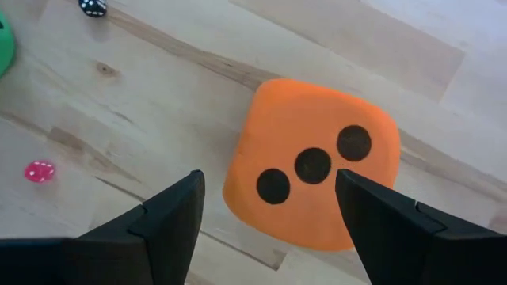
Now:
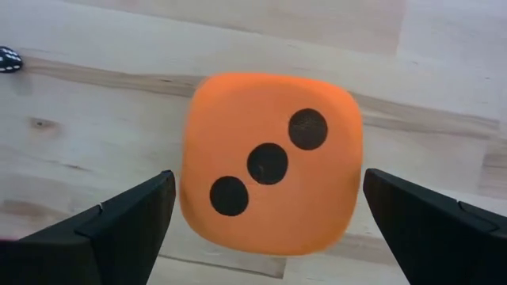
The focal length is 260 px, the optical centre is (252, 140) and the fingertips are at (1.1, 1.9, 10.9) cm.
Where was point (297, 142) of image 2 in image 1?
[342, 152]
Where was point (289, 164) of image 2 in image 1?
[331, 170]
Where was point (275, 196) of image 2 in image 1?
[312, 195]
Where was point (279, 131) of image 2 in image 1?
[329, 139]
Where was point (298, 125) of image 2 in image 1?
[346, 138]
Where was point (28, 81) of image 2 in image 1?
[106, 28]
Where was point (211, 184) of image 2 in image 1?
[260, 172]
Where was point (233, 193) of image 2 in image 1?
[277, 185]
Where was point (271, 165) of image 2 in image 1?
[315, 168]
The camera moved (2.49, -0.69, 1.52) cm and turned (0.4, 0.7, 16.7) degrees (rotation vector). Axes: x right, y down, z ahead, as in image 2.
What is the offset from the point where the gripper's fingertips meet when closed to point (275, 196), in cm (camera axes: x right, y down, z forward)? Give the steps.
Match in image 1: (312, 195)
Lens distortion: small
With the camera's turn undone = (312, 195) rotated by (-0.4, -0.7, -16.7) degrees = (322, 178)
Disparity in x = 322 − 275 = 47 px
Pixels from centre = 322 − 252 = 70 px
Depth = (focal length × move right − pixels from centre × move ahead) / disparity = (260 × 2.49 − 70 × 1.52) / 47 = (647.4 − 106.4) / 47 = 541 / 47 = 11.5 cm
Right of the camera = (x − centre x) × depth / focal length = (275 − 252) × 11.5 / 260 = 1.0 cm
Down from the camera = (y − centre y) × depth / focal length = (196 − 140) × 11.5 / 260 = 2.5 cm
From the fingertips = (right, down, depth) − fingertips = (1.0, 2.5, 11.5) − (1.1, 1.9, 10.9) = (-0.1, 0.6, 0.6) cm
Between the fingers? yes
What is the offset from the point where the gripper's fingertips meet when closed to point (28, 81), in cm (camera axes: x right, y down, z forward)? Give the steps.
Match in image 1: (106, 28)
Lens distortion: small
With the camera's turn undone = (106, 28) rotated by (-0.4, -0.7, -16.7) degrees = (76, 77)
Disparity in x = 76 − 28 = 48 px
Pixels from centre = 76 − 252 = -176 px
Depth = (focal length × move right − pixels from centre × move ahead) / disparity = (260 × 2.49 − (-176) × 1.52) / 48 = (647.4 − (-267.52)) / 48 = 914.92 / 48 = 19.1 cm
Right of the camera ≈ -16.7 cm
Down from the camera ≈ -4.4 cm
From the fingertips = (right, down, depth) − fingertips = (-16.7, -4.4, 19.1) − (1.1, 1.9, 10.9) = (-17.8, -6.3, 8.2) cm
Between the fingers? no
